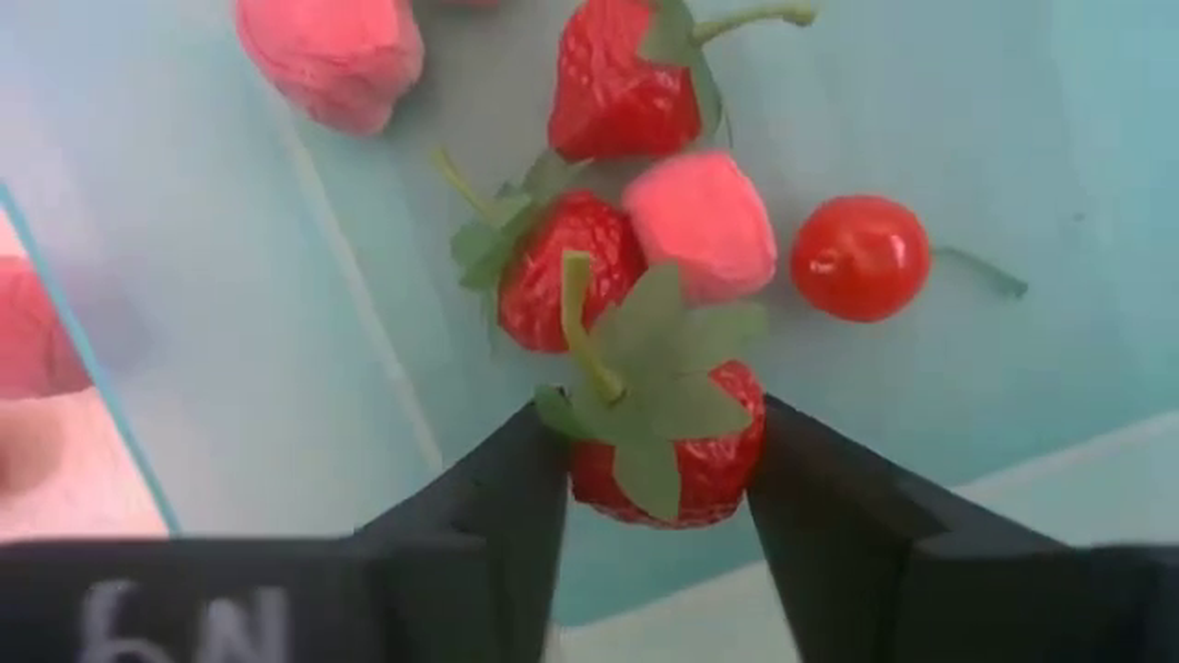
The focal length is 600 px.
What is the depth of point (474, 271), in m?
0.105
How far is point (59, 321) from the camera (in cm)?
12.3
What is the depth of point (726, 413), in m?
0.084
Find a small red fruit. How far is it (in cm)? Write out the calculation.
Location: (861, 258)
Endpoints: (796, 236), (926, 279)
Span in pixels = √((926 − 796)² + (279 − 236)²) = 137 px
Real span ≈ 2.6 cm
Distance from the camera = focal length × real span / span in pixels = 600 × 2.6 / 137 = 11.4 cm
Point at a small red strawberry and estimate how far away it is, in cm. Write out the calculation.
Location: (660, 415)
Endpoints: (628, 522), (679, 273)
Span in pixels = √((679 − 628)² + (522 − 273)²) = 254 px
Real span ≈ 3.9 cm
Distance from the camera = focal length × real span / span in pixels = 600 × 3.9 / 254 = 9.2 cm
